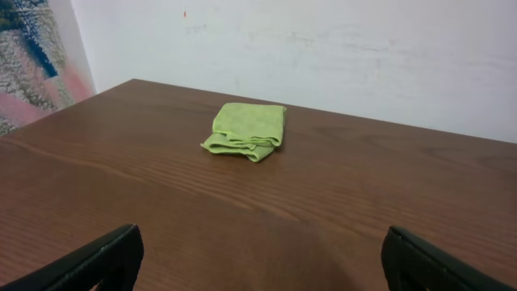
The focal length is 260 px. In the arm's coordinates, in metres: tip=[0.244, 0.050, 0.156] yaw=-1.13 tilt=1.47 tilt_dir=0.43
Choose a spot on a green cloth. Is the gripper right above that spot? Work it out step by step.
Green cloth: at (248, 124)
Spot straight below the gripper: below the image
Gap right in the image ≈ -0.012 m
Gap up in the image ≈ 0.341 m
Image right, in the arm's axes = (cos(yaw), sin(yaw)) = (cos(-1.13), sin(-1.13)) = (0.427, -0.904)
Image up, in the arm's axes = (-sin(yaw), cos(yaw)) = (0.904, 0.427)
Move = gap right × image right + gap up × image up = -0.012 × (0.427, -0.904) + 0.341 × (0.904, 0.427) = (0.303, 0.156) m
Target = tip + move = (0.244, 0.050) + (0.303, 0.156) = (0.547, 0.206) m
Length of the move = √(0.303² + 0.156²) = 0.341 m
Lined up (within 0.02 m)? 0.341 ≥ 0.02, so no
